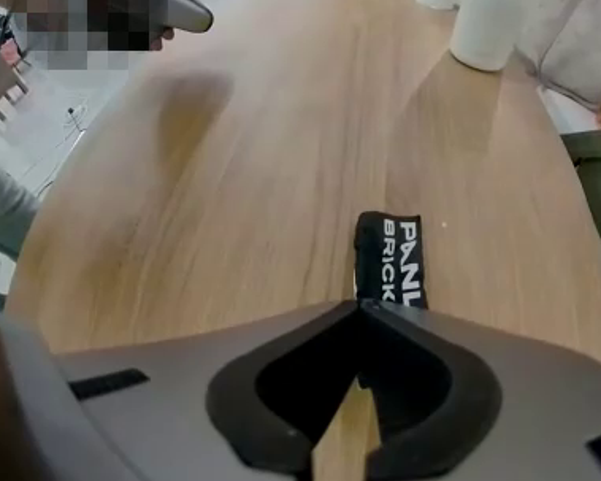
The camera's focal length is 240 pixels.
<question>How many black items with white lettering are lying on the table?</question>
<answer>Just one.</answer>
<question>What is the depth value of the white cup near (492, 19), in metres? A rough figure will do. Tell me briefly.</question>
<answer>Seen from the camera, the white cup near (492, 19) lies at a depth of 0.11 meters.</answer>
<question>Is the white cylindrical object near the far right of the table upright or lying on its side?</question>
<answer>It is standing upright.</answer>
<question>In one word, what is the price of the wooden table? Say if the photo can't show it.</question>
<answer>Unknown</answer>
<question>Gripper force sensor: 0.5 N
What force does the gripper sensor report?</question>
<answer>The gripper force sensor reports 0.5 N.</answer>
